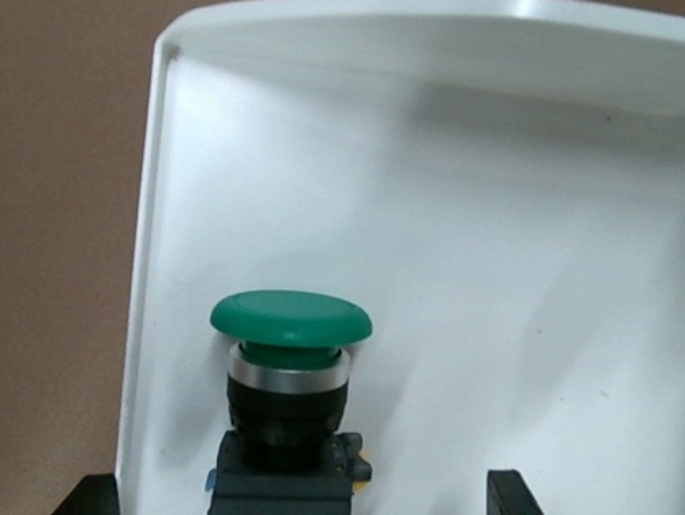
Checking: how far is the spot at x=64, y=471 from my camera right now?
0.25 meters
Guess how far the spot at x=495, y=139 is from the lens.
0.17 meters
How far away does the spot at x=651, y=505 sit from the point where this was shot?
0.18 meters
